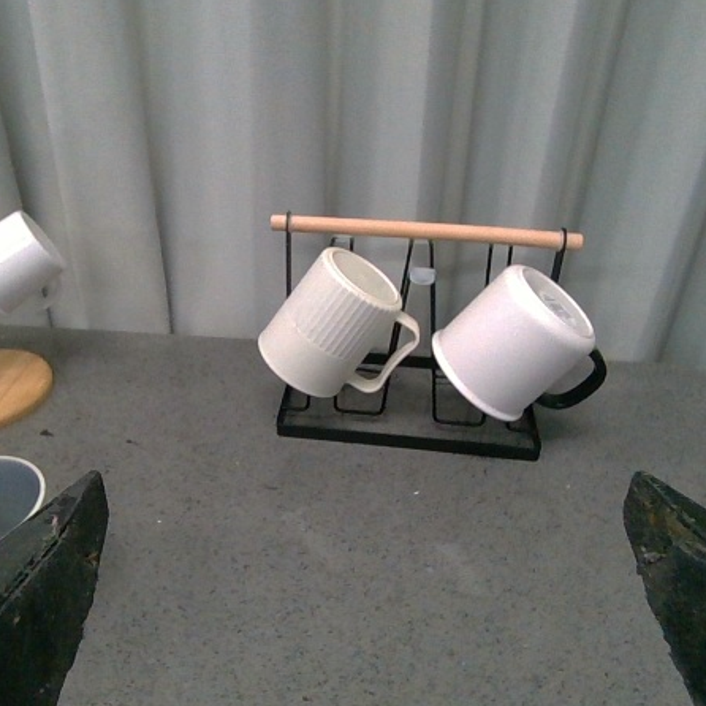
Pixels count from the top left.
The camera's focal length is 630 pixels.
**Question:** How far are the tips of the gripper jaws from the cup seen at 344,306? Use a full sentence.
**Answer:** Right now, the cup seen at 344,306 is 37 cm from the gripper tips.

